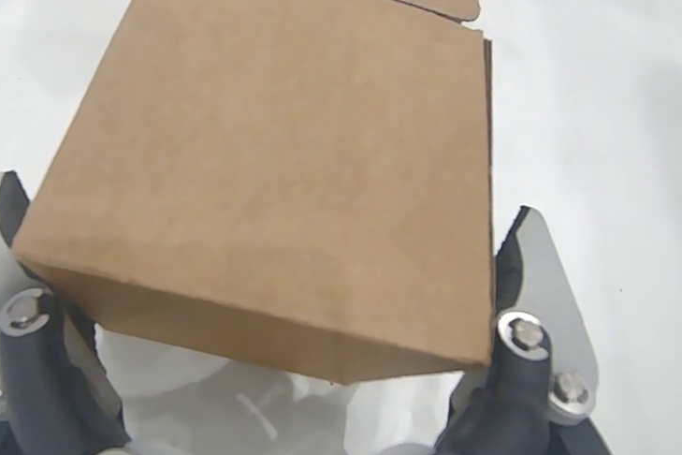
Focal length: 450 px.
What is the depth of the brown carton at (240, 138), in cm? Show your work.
Actual span ~ 8.1 cm
Edge pixels: (88, 89), (490, 220)
Span in the image = sqrt((490 - 88)**2 + (220 - 89)**2) = 423 px
Depth = focal length * actual span / span in the image = 450 * 8.1 / 423 = 8.6 cm
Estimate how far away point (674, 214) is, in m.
0.206
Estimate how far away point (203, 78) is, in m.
0.088
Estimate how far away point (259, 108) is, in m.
0.087
